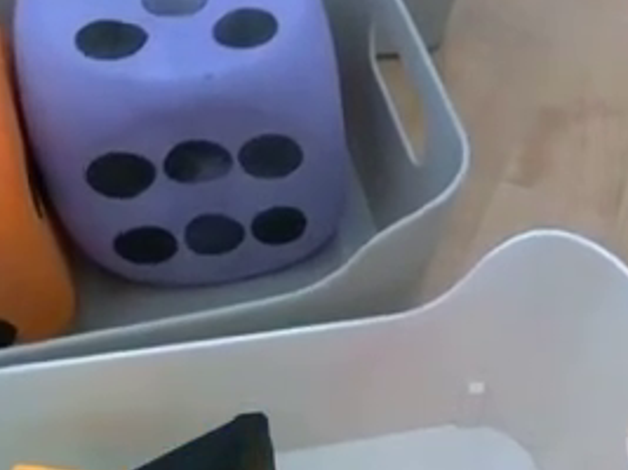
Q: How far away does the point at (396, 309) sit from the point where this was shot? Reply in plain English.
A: From the lens, the point at (396, 309) is about 201 millimeters away.
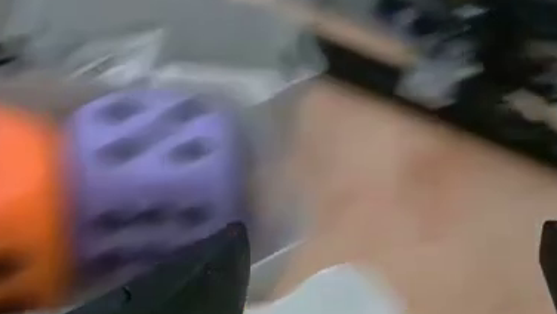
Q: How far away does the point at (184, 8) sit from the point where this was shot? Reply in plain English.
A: From the lens, the point at (184, 8) is about 425 millimeters away.
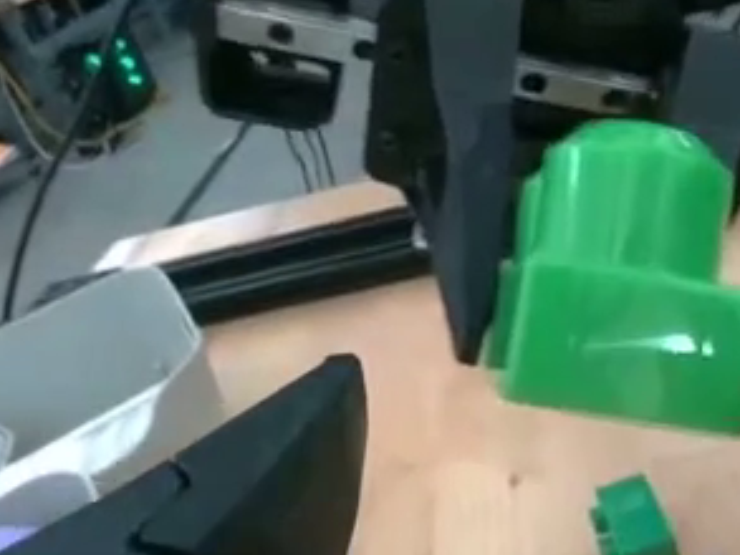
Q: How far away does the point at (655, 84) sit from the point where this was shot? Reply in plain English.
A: From the lens, the point at (655, 84) is about 185 millimeters away.
